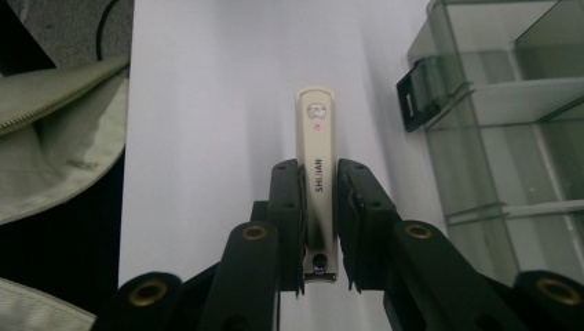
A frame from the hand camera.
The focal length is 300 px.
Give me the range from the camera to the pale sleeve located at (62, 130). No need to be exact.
24 centimetres from the camera.
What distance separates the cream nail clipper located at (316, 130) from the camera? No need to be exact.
Looks like 9 centimetres.
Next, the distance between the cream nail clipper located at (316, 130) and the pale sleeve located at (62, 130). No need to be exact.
Just about 24 centimetres.
